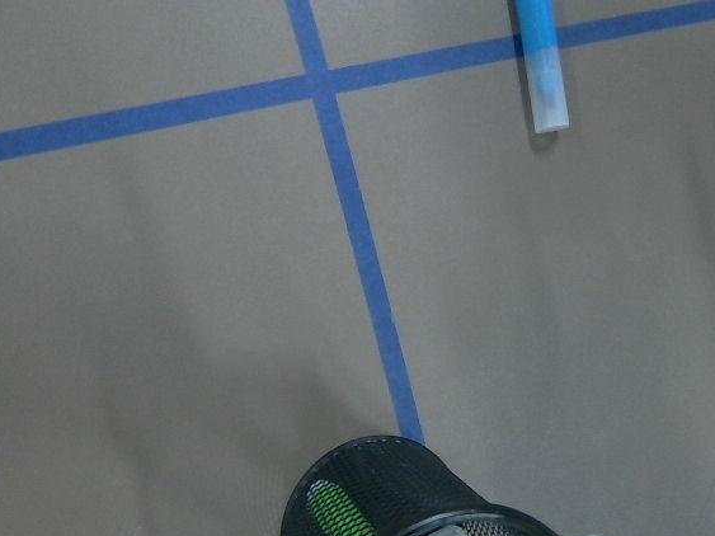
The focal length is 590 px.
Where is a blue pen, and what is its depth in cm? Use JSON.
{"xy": [553, 95], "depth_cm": 26.5}
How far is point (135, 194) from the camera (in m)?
0.228
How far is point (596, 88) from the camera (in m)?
0.282
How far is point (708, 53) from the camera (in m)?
0.299
